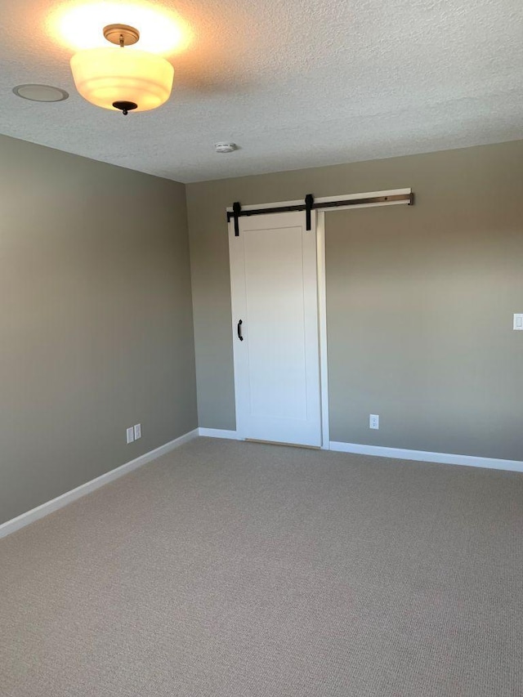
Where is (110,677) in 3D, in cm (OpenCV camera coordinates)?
(-58, 126, 199)

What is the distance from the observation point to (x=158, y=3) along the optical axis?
67.4 inches

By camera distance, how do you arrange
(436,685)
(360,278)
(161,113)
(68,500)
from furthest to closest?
(360,278), (68,500), (161,113), (436,685)

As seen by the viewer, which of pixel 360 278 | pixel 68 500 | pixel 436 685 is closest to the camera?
pixel 436 685

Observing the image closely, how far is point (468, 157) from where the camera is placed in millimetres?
3766

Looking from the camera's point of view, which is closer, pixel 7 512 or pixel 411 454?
pixel 7 512

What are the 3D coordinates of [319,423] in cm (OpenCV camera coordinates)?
(50, 65, 451)

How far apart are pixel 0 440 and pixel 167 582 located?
52.4 inches

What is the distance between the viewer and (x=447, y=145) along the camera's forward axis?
3691 millimetres

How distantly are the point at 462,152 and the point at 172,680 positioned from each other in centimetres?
370

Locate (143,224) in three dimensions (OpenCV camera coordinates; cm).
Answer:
(-96, -101, 423)

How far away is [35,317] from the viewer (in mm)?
3293

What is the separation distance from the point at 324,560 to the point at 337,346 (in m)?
2.00

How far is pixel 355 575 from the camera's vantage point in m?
2.63

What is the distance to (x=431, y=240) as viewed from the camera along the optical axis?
396 cm

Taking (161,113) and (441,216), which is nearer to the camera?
(161,113)

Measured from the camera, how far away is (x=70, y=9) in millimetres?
1716

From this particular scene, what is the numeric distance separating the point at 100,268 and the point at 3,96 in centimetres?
151

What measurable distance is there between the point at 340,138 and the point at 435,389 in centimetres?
202

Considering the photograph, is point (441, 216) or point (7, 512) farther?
point (441, 216)

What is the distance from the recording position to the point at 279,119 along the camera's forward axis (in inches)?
115

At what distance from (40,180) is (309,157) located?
1890 mm

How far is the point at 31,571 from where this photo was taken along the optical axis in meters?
2.75
